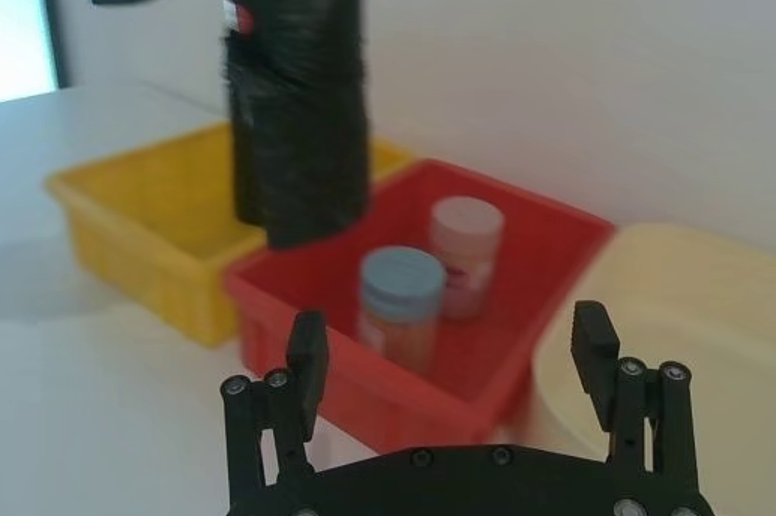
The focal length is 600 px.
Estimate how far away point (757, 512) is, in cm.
32.9
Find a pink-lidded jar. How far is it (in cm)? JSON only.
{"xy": [467, 224], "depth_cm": 40.7}
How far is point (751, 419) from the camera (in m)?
0.389
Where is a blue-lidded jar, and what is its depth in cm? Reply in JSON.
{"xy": [403, 279], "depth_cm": 34.0}
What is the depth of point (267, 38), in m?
0.193
